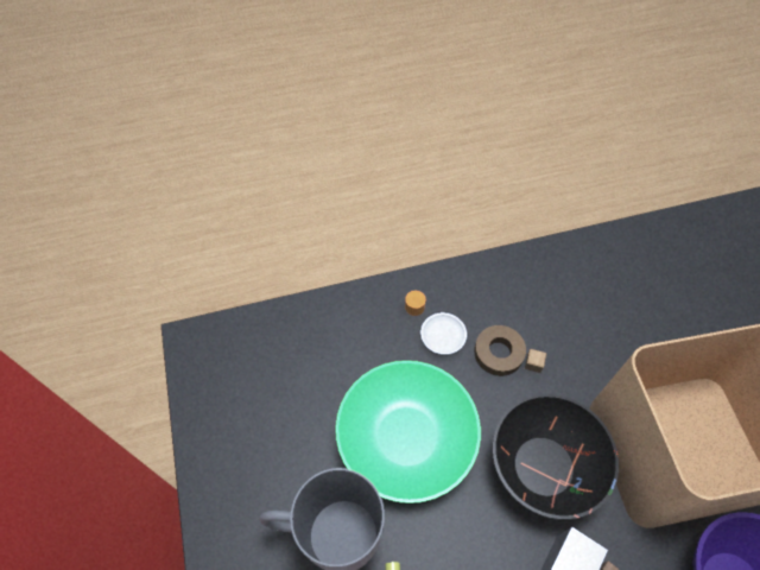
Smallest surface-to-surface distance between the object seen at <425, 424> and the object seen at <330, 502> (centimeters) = 1 cm
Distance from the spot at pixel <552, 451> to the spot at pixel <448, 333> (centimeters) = 21 cm
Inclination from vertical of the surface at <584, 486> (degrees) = 42°
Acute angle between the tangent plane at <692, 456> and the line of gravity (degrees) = 90°
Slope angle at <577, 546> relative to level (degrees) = 0°
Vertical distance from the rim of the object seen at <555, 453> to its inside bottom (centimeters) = 6 cm
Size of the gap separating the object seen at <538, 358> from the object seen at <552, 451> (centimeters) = 6 cm
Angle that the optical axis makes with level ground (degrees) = 59°
